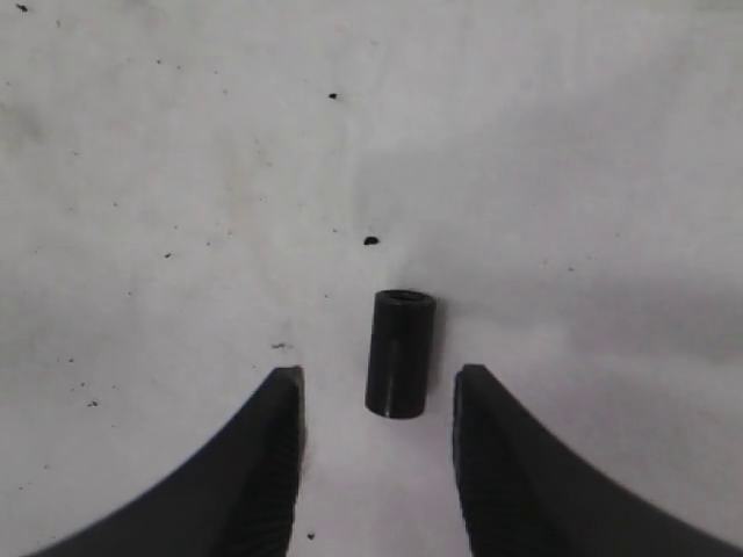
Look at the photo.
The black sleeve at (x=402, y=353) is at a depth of 6.3 inches.
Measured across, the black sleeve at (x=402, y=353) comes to 0.7 inches.
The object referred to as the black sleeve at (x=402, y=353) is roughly 1.4 inches long.
